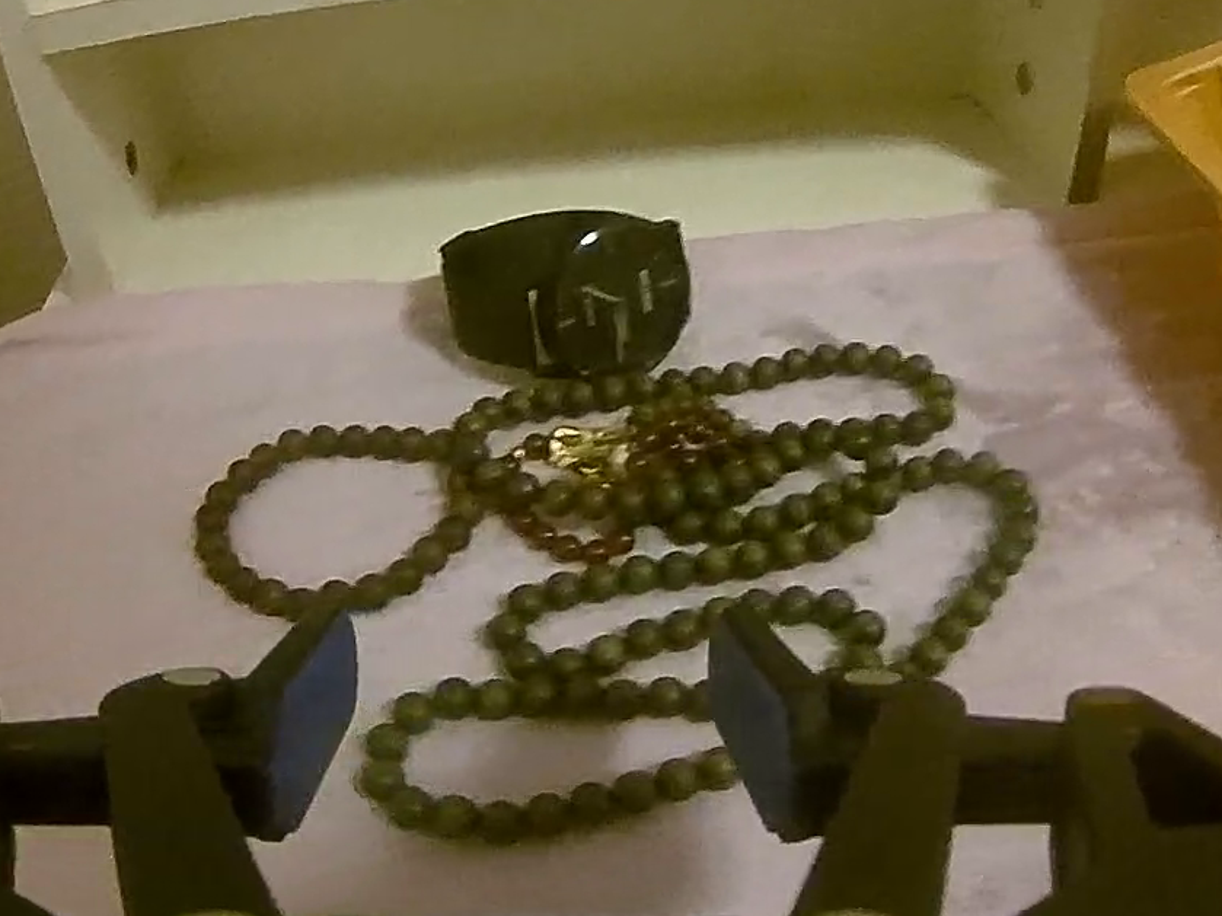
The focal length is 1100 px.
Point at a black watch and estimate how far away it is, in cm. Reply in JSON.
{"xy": [571, 312], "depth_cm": 25.8}
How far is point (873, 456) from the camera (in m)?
0.228
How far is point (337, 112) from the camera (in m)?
0.392
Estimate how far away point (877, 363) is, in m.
0.262
